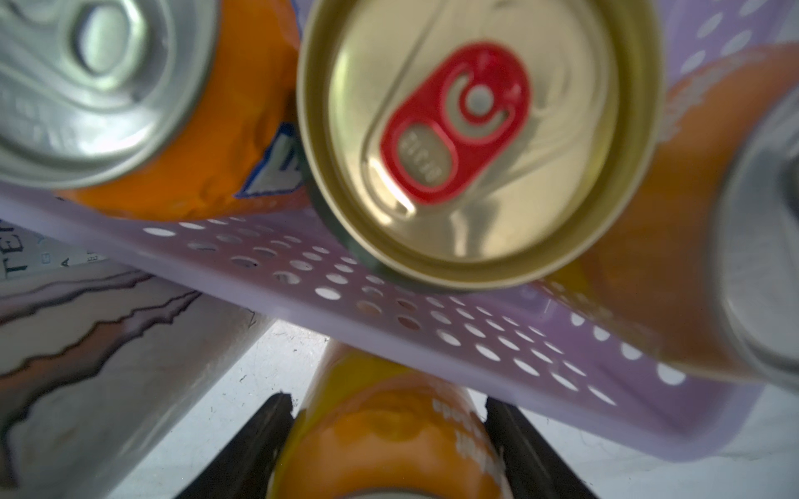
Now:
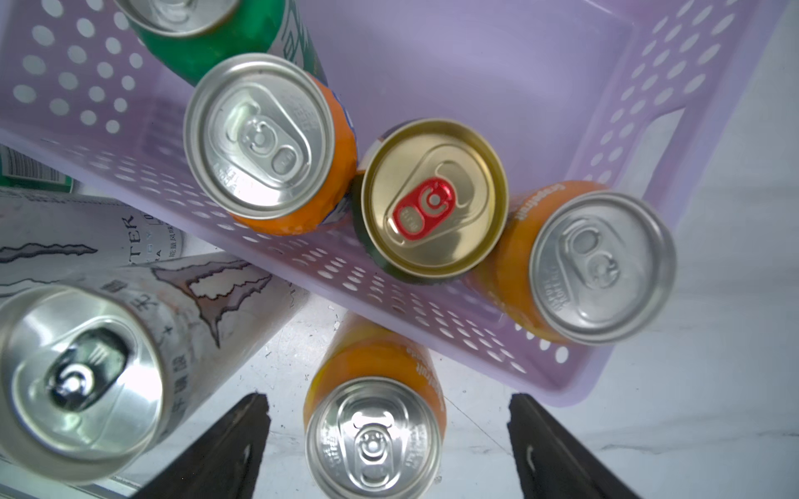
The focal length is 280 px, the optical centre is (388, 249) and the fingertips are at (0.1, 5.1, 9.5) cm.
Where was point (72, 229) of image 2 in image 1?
out of view
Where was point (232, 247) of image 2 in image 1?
[113, 249]
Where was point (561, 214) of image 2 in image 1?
[787, 118]
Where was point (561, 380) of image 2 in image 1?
[684, 418]
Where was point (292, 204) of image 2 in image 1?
[147, 142]
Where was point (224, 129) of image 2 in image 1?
out of view
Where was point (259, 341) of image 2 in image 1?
[180, 403]
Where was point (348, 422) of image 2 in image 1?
out of view
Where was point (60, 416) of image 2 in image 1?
out of view
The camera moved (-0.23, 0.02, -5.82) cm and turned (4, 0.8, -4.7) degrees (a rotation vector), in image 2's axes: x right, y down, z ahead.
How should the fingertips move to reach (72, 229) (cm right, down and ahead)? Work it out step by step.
In image 1: out of view, so can't triangulate
Depth by eye ≈ 14.1 cm
Right of the camera = (x − centre x) × depth ÷ focal length = (72 − 388) × 14.1 ÷ 280 = -15.9 cm
Down from the camera = (y − centre y) × depth ÷ focal length = (229 − 249) × 14.1 ÷ 280 = -1.0 cm
From the fingertips = (right, down, depth) − fingertips = (-15.9, -1.0, 14.1) − (0.1, 5.1, 9.5) = (-16.0, -6.1, 4.6) cm
Would the fingertips close on that exact spot? no
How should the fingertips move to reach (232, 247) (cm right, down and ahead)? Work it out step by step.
In image 1: (113, 249)
Lens distortion: small
With the camera's turn undone = (113, 249) rotated by (-4, -0.8, 4.7) degrees = (105, 246)
Parallax in x = 105 − 232 = -127 px
Pixels from centre = 105 − 388 = -283 px
Depth = (focal length × move right − pixels from centre × move ahead) ÷ parallax = (280 × (-0.23) − (-283) × (-5.82)) ÷ (-127) = (-64.4 − 1647.06) ÷ (-127) = -1711.46 ÷ (-127) = 13.5 cm
Right of the camera = (x − centre x) × depth ÷ focal length = (232 − 388) × 13.5 ÷ 280 = -7.5 cm
Down from the camera = (y − centre y) × depth ÷ focal length = (247 − 249) × 13.5 ÷ 280 = -0.1 cm
From the fingertips = (right, down, depth) − fingertips = (-7.5, -0.1, 13.5) − (0.1, 5.1, 9.5) = (-7.6, -5.2, 4.0) cm
Would the fingertips close on that exact spot? no
